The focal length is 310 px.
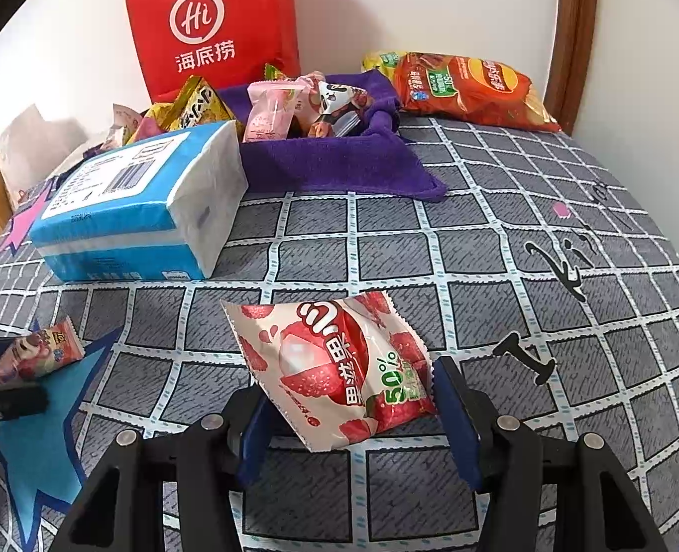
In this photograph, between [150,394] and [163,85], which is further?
[163,85]

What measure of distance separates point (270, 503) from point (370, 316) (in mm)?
80

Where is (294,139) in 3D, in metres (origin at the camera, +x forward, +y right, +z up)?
(0.184, -0.030, 0.088)

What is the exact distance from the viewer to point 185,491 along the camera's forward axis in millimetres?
48

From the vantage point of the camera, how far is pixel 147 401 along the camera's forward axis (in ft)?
0.358

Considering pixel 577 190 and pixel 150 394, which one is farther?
pixel 577 190

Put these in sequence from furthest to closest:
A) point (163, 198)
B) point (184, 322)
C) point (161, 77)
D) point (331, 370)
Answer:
point (161, 77), point (184, 322), point (163, 198), point (331, 370)

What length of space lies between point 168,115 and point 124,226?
15.9 centimetres

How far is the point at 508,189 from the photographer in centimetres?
19.4

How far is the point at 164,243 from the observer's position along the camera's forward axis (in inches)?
5.26

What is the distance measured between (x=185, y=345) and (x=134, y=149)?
0.136m

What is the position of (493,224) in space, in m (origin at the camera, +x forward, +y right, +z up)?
(0.168, 0.093, 0.032)

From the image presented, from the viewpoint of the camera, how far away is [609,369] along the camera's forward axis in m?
0.098

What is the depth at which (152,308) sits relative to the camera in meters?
0.144

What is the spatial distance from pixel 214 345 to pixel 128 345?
0.055 m

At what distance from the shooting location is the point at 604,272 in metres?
0.137

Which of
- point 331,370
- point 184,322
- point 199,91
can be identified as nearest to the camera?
point 331,370

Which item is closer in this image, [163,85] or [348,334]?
[348,334]

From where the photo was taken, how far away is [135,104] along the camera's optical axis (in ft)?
1.436

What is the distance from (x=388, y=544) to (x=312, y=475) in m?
0.036

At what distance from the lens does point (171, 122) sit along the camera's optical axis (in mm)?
225

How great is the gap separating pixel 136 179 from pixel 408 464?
17.8 centimetres

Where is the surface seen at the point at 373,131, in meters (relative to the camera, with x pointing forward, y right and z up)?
(0.183, 0.021, 0.094)
